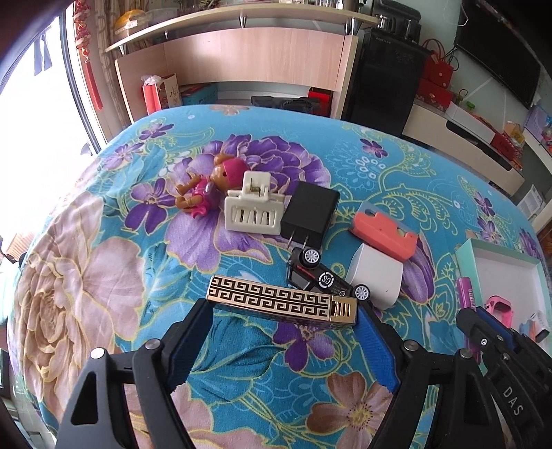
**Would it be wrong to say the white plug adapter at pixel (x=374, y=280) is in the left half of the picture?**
Yes

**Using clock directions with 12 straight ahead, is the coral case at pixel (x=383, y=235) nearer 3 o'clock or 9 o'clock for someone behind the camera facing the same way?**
3 o'clock

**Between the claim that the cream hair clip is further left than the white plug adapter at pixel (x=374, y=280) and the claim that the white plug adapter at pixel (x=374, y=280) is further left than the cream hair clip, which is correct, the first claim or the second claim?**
The first claim

